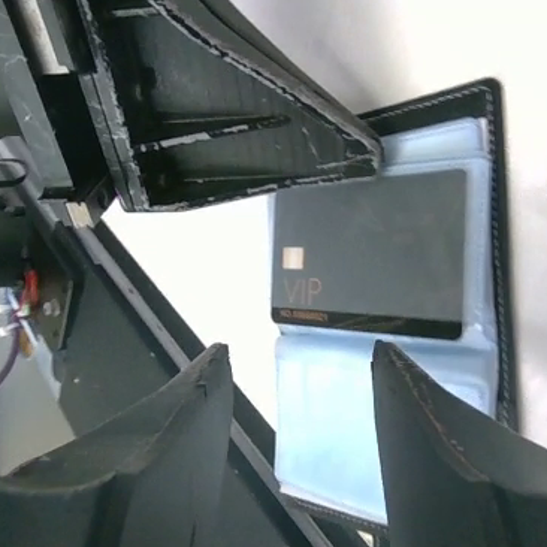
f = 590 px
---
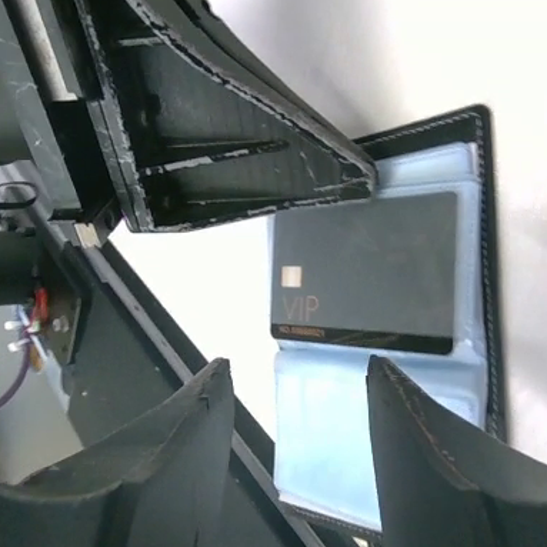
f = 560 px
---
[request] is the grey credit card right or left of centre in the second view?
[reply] Right.
